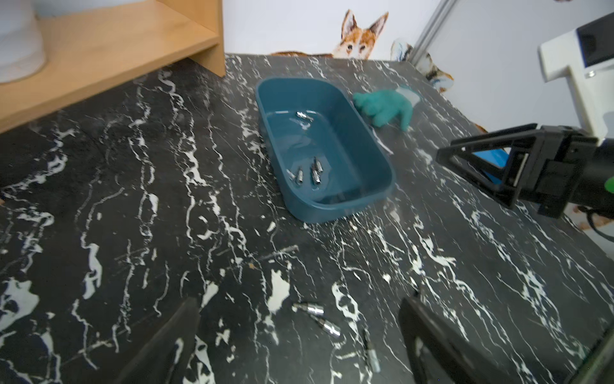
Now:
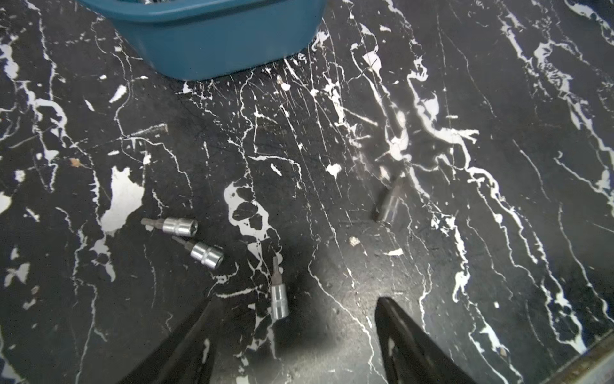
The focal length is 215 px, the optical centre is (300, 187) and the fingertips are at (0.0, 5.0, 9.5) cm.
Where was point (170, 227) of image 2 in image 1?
[312, 309]
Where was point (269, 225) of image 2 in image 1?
[358, 311]
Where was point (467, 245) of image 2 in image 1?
[465, 329]
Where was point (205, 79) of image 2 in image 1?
[315, 222]
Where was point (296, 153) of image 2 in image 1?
[366, 267]
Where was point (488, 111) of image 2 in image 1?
[457, 247]
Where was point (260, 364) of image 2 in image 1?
out of view
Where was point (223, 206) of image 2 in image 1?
[332, 298]
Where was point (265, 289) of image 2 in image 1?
[362, 353]
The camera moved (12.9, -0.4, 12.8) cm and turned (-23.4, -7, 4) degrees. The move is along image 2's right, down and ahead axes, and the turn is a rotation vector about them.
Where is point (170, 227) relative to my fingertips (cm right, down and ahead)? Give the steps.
Match in image 1: (312, 309)
Lens distortion: small
Without the rotation = (312, 309) rotated by (23.4, 7, -4) degrees = (340, 209)
Shift in x = 340 − 170 = 170 px
Pixels from centre = 340 − 300 = 40 px
Depth = (focal length × move right − pixels from centre × move ahead) / shift = (215 × 12.9 − 40 × 12.8) / 170 = (2773.5 − 512) / 170 = 2261.5 / 170 = 13.3 cm
Right of the camera ≈ -8.1 cm
Down from the camera ≈ 2.3 cm
Offset = (right, down, depth) − fingertips = (-8.1, 2.3, 13.3) − (0.0, 5.0, 9.5) = (-8.1, -2.7, 3.8) cm
Between the fingers? no
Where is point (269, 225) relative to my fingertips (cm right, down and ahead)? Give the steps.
Match in image 1: (358, 311)
Lens distortion: small
Without the rotation = (358, 311) rotated by (23.4, 7, -4) degrees = (383, 210)
Shift in x = 383 − 269 = 114 px
Pixels from centre = 383 − 300 = 83 px
Depth = (focal length × move right − pixels from centre × move ahead) / shift = (215 × 12.9 − 83 × 12.8) / 114 = (2773.5 − 1062.4) / 114 = 1711.1 / 114 = 15.0 cm
Right of the camera ≈ -2.2 cm
Down from the camera ≈ 2.5 cm
Offset = (right, down, depth) − fingertips = (-2.2, 2.5, 15.0) − (0.0, 5.0, 9.5) = (-2.2, -2.5, 5.5) cm
Between the fingers? no
